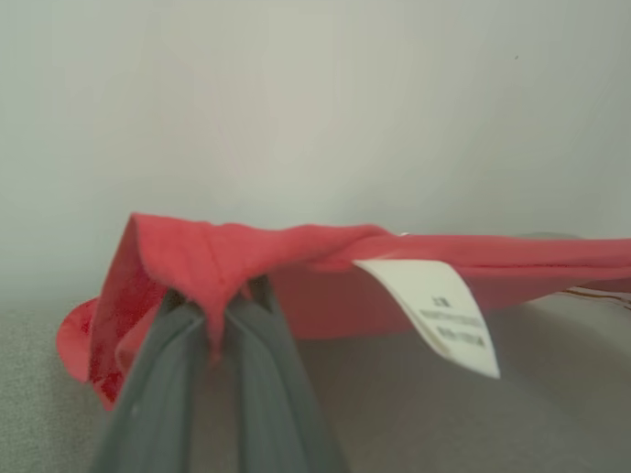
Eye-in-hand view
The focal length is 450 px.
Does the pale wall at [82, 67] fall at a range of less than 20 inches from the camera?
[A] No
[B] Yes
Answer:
[B] Yes
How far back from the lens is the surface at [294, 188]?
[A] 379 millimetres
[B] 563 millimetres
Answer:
[B] 563 millimetres
